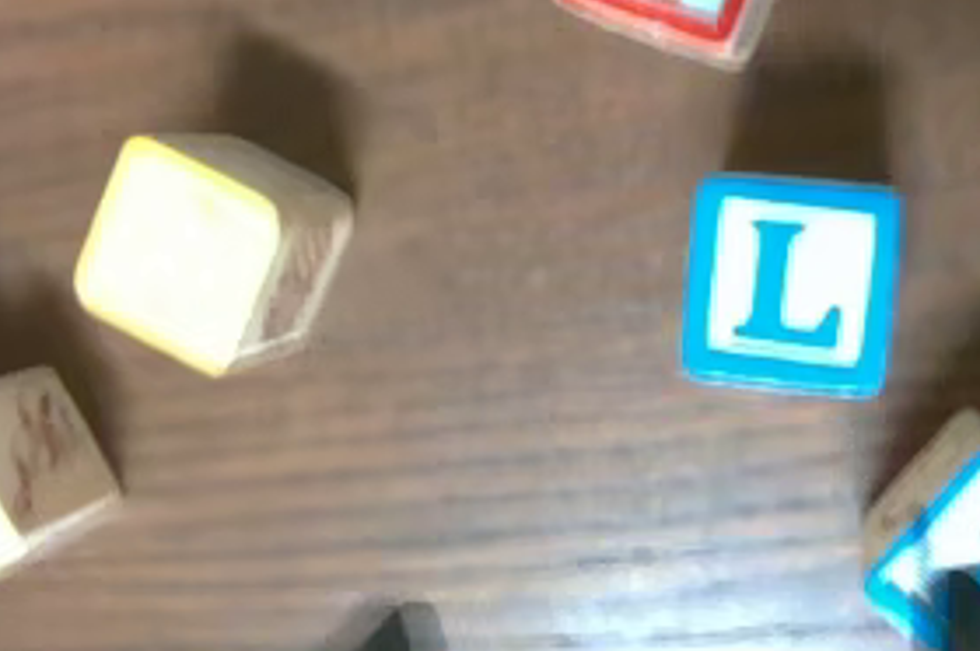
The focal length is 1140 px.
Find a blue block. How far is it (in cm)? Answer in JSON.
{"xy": [796, 239], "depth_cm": 16.8}
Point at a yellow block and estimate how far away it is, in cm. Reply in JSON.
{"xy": [183, 239], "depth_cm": 18.5}
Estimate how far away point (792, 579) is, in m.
0.20
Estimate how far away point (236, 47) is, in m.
0.21
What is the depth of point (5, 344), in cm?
22.7
